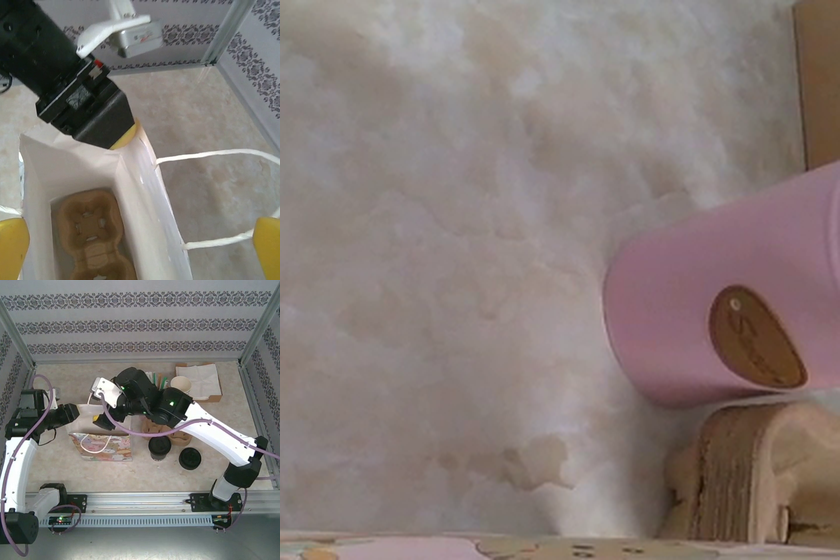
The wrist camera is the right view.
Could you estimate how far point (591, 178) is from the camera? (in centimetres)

The camera is 45.7 cm from point (591, 178).

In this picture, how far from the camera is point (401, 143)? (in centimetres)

Somewhere near 38.0 cm.

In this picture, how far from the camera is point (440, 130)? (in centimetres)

Around 39.7 cm.

